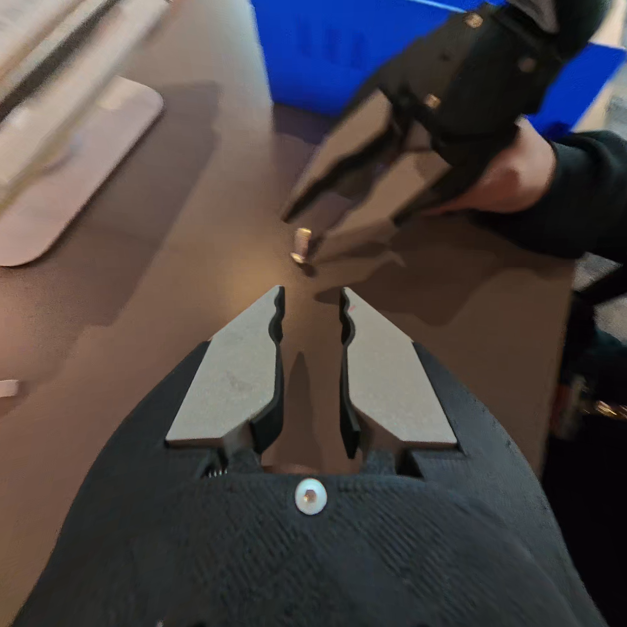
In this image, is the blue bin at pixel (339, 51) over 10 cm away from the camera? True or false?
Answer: True
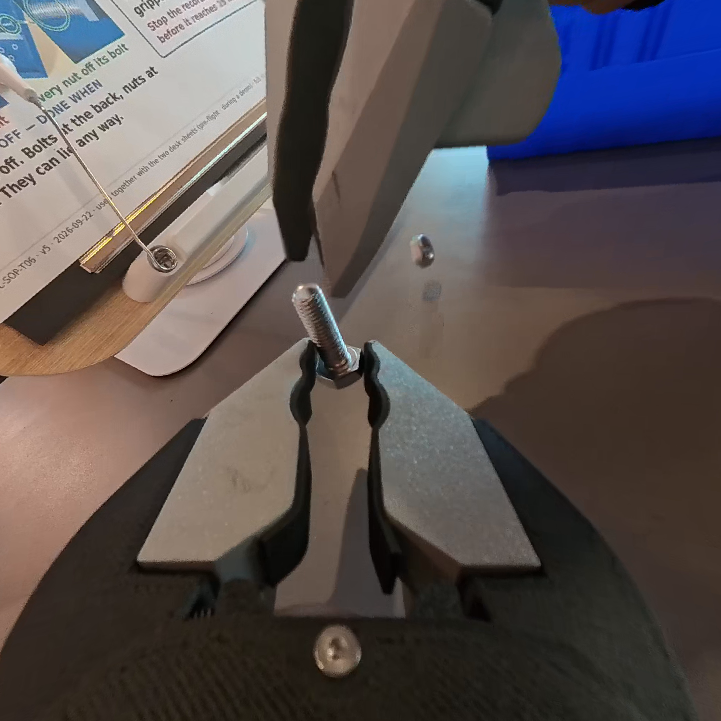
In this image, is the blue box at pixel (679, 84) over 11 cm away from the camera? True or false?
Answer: True
